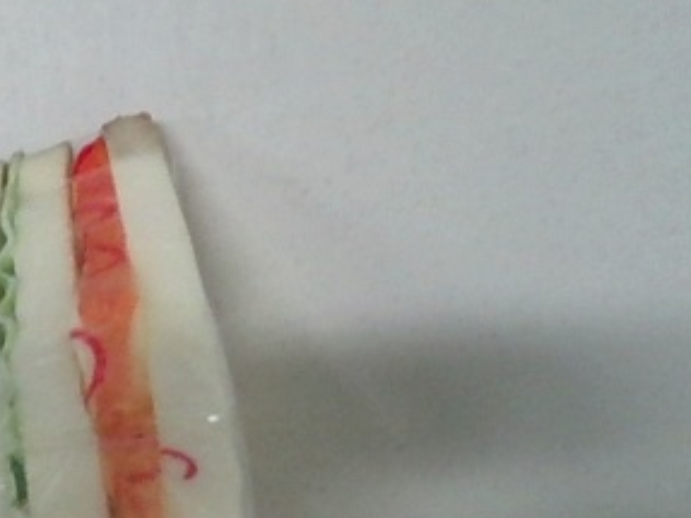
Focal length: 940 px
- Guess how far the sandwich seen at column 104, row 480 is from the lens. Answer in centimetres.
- Roughly 13.5 cm.
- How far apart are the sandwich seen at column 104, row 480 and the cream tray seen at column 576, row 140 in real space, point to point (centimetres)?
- Roughly 13.1 cm.
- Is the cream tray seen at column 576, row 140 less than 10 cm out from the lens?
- No.
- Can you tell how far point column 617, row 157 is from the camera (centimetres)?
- Roughly 21.8 cm.
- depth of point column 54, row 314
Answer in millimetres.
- Roughly 148 mm.
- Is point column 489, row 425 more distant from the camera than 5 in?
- Yes.
